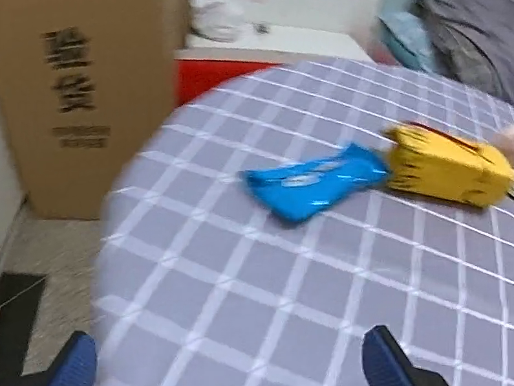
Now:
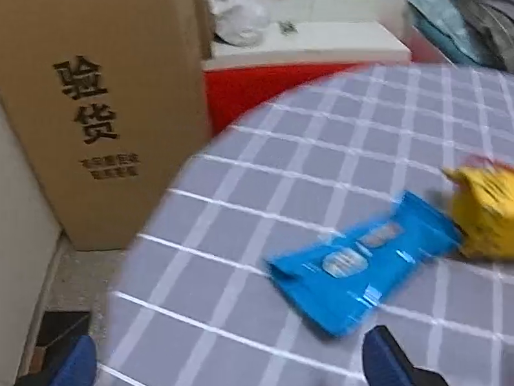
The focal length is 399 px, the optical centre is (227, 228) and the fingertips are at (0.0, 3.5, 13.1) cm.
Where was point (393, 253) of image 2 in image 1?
[337, 176]
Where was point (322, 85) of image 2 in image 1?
[291, 67]
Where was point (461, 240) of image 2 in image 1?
[390, 174]
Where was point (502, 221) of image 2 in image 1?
[418, 156]
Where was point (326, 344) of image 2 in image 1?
[285, 228]
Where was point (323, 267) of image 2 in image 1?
[285, 182]
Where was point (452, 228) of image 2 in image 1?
[383, 166]
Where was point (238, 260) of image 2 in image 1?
[221, 170]
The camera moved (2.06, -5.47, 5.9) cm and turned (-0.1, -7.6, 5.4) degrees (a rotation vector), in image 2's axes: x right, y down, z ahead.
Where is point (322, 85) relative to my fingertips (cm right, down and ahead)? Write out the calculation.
In image 1: (291, 67)
Lens distortion: too large to triangulate
Depth by eye: about 32.2 cm
Right of the camera: about 8.2 cm
Down from the camera: about -12.4 cm
Offset = (right, down, depth) - fingertips = (8.2, -12.4, 32.2) - (0.0, 3.5, 13.1) = (8.2, -15.9, 19.1) cm
Between the fingers? no
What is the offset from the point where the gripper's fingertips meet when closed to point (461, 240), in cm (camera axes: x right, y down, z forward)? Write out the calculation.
In image 1: (390, 174)
Lens distortion: too large to triangulate
Depth by eye: about 17.8 cm
Right of the camera: about 11.9 cm
Down from the camera: about 0.6 cm
Offset = (right, down, depth) - fingertips = (11.9, 0.6, 17.8) - (0.0, 3.5, 13.1) = (11.9, -2.9, 4.7) cm
Between the fingers? no
